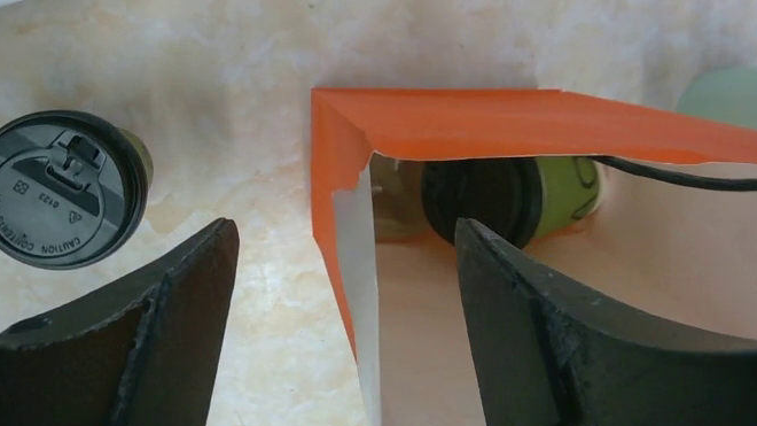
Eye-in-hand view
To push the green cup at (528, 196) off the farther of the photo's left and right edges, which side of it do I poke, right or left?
Right
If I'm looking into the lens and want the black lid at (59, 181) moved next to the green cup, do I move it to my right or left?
Left
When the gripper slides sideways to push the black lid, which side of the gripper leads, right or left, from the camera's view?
Left
